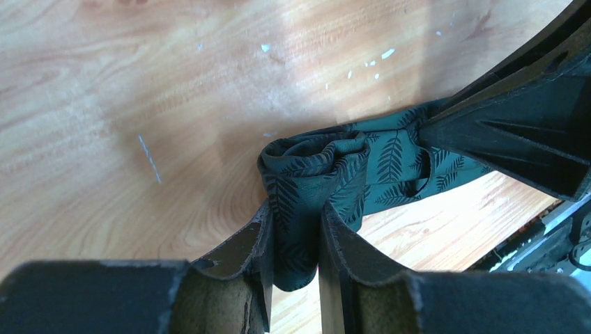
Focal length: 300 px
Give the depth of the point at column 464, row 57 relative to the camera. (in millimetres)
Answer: 190mm.
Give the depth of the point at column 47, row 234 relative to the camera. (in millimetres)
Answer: 122mm.
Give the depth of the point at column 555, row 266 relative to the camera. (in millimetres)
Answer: 358mm.
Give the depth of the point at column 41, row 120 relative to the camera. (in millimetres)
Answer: 110mm.
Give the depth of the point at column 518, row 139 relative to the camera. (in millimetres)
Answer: 139mm.
